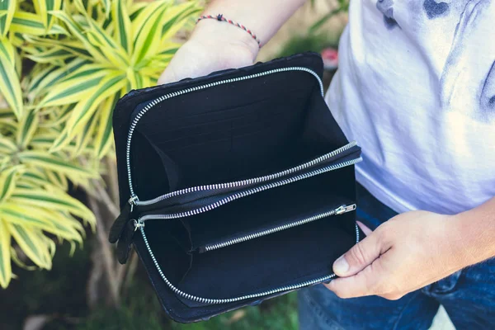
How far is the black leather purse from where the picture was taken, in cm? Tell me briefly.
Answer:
Looks like 64.9 cm.
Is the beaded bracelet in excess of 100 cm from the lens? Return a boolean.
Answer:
false
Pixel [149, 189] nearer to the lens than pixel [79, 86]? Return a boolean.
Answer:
true
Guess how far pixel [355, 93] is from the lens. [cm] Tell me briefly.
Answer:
71.9 cm or so.
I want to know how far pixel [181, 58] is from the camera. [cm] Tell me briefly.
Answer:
Close to 72.1 cm.
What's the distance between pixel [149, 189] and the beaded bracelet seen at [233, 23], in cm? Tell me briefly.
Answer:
Somewhere around 17.8 cm.
